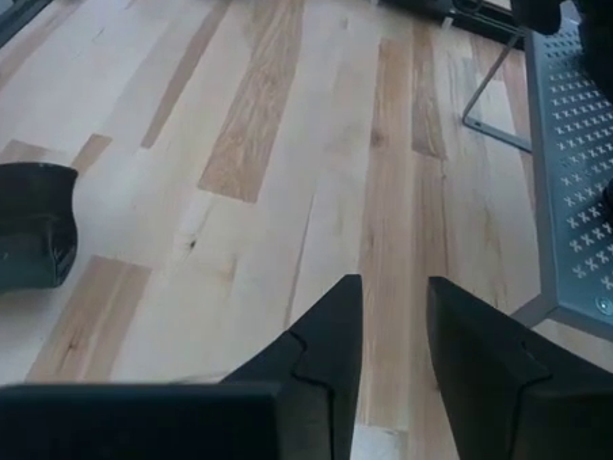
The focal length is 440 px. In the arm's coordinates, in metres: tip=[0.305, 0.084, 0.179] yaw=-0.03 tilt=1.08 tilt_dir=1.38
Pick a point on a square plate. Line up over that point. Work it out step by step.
Square plate: pixel (0, 230)
Where the gripper would land: (278, 456)
Gap right in the picture ≈ -0.187 m
Gap up in the picture ≈ 0.112 m
Picture right, in the arm's axes = (cos(yaw), sin(yaw)) = (cos(-0.03), sin(-0.03)) = (1.000, -0.030)
Picture up, in the arm's axes = (-sin(yaw), cos(yaw)) = (0.030, 1.000)
Move = gap right × picture right + gap up × picture up = -0.187 × (1.000, -0.030) + 0.112 × (0.030, 1.000) = (-0.184, 0.118) m
Target = tip + move = (0.305, 0.084) + (-0.184, 0.118) = (0.121, 0.202) m
Distance to move = √((-0.184)² + 0.118²) = 0.219 m
Lined up to begin with (within 0.02 m)? 0.219 ≥ 0.02, so no
